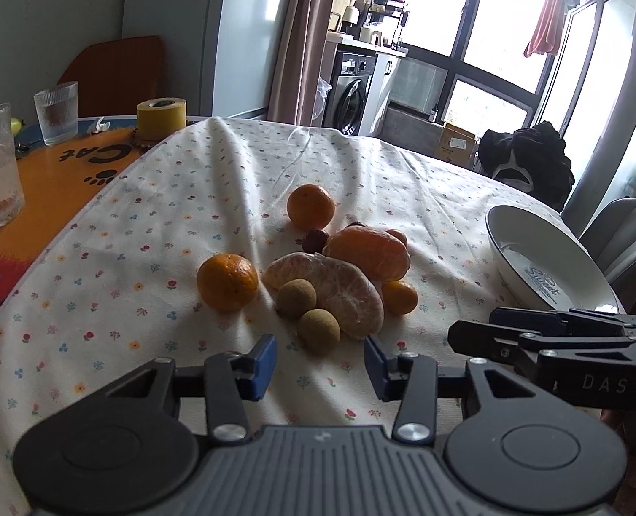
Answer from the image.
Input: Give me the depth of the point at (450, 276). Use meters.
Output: Around 0.268 m.
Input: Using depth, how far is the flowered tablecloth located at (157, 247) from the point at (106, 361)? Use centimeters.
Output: They're about 10.6 cm apart.
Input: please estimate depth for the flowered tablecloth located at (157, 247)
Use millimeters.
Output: 231 mm or so.
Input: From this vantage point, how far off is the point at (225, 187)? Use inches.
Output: Roughly 12.3 in from the viewpoint.
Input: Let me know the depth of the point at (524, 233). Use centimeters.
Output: Around 34.0 cm.
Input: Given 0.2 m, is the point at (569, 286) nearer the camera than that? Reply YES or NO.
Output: NO
